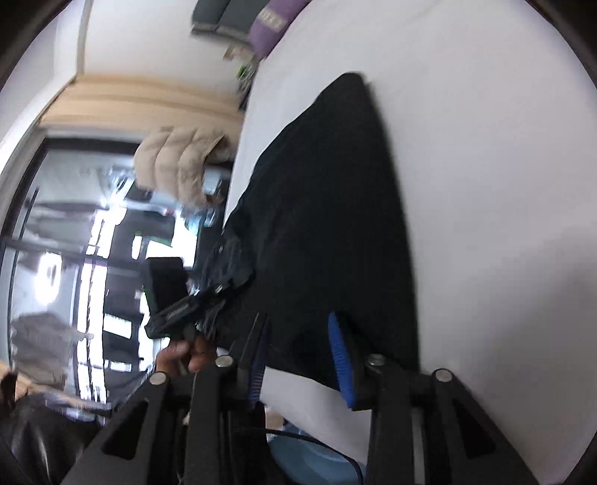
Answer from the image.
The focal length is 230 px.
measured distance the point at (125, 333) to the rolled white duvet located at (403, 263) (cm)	not visible
